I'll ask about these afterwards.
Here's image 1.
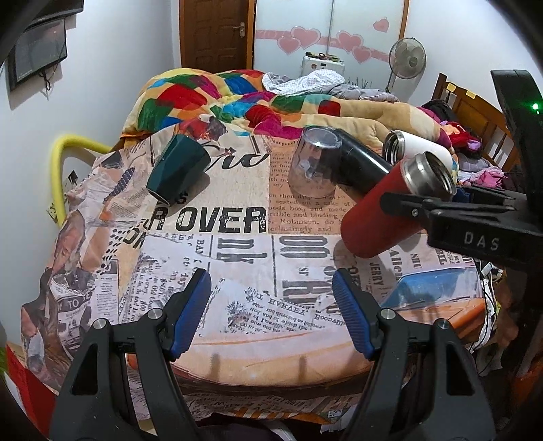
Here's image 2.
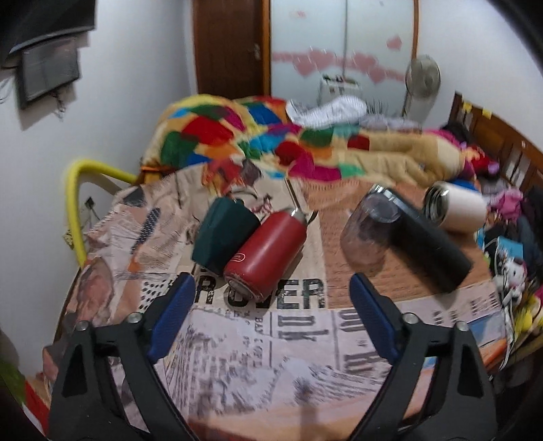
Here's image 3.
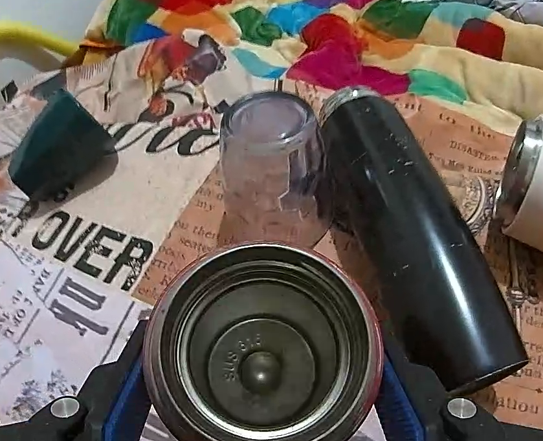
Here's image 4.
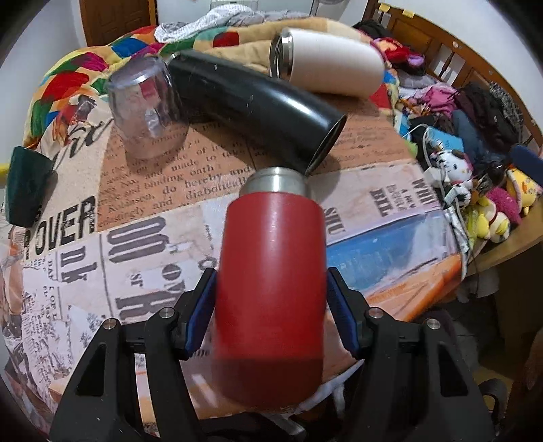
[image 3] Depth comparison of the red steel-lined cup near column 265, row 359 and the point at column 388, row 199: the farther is the point at column 388, row 199.
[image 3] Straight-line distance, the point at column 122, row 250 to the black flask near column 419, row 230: 20 centimeters.
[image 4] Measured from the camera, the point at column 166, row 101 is 14 centimeters away.
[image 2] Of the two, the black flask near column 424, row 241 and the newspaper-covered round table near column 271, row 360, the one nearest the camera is the newspaper-covered round table.
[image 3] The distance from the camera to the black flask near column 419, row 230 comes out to 19 centimeters.
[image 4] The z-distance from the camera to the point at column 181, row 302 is 8 centimeters.
